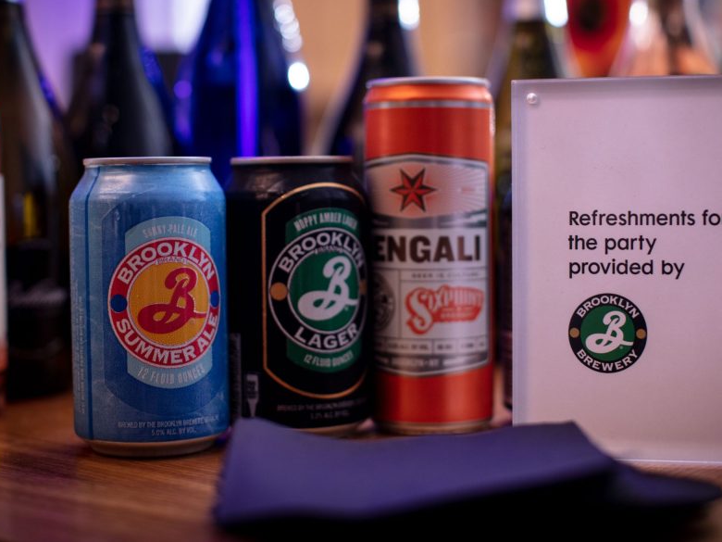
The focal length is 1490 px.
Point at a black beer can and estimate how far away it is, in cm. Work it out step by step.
Location: (300, 292)
Edge pixels: (291, 157), (309, 430)
Size in pixels = sqrt((309 - 291)^2 + (430 - 157)^2) = 274 px
Real size: about 12.0 cm
Distance = focal length * real size / size in pixels = 1490 * 12.0 / 274 = 65.3 cm
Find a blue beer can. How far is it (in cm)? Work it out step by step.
Location: (149, 306)
Edge pixels: (146, 157), (152, 454)
Size in pixels = sqrt((152 - 146)^2 + (454 - 157)^2) = 297 px
Real size: about 12.6 cm
Distance = focal length * real size / size in pixels = 1490 * 12.6 / 297 = 63.2 cm
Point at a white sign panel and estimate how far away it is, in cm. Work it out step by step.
Location: (664, 265)
Edge pixels: (641, 80), (687, 461)
Size in pixels = sqrt((687 - 641)^2 + (461 - 80)^2) = 384 px
Real size: about 16.2 cm
Distance = focal length * real size / size in pixels = 1490 * 16.2 / 384 = 62.9 cm
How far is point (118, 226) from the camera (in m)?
0.627
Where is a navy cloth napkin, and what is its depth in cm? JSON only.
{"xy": [438, 479], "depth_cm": 54.7}
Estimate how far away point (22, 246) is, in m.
0.781
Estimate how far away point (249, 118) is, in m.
0.864
